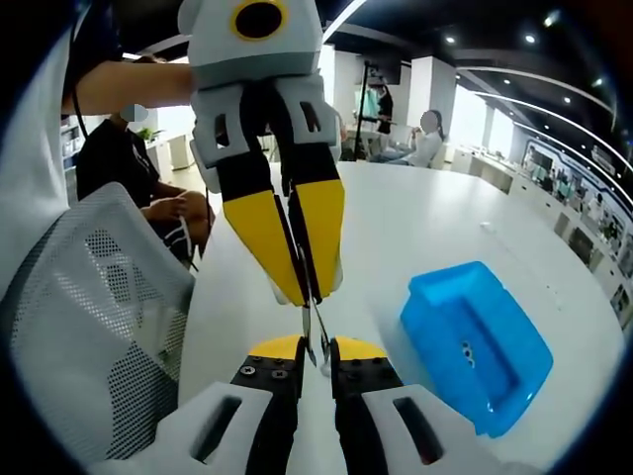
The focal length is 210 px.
<question>For the log: distance between the surface at (460, 266) and the surface at (322, 81), in inches?</question>
<answer>8.6 in</answer>
<question>depth of the surface at (306, 269)
(in inches)</question>
<answer>3.3 in</answer>
<question>Which object, the surface at (175, 142) or the surface at (322, 81), has more distance to the camera?</question>
<answer>The surface at (175, 142)</answer>
<question>Can you tell how far the surface at (425, 98) is from the camera, in inches?</question>
<answer>115.8 in</answer>
<question>From the camera, how far is the surface at (229, 306), in inches?</question>
<answer>7.9 in</answer>
<question>Length of the straight line joining the surface at (455, 275) and the surface at (229, 306), in inches?</question>
<answer>9.7 in</answer>
<question>Estimate the distance between the camera and the surface at (460, 266). (in inches)</question>
<answer>7.5 in</answer>
<question>The surface at (455, 275) is how far from the camera, in inches?</question>
<answer>7.5 in</answer>
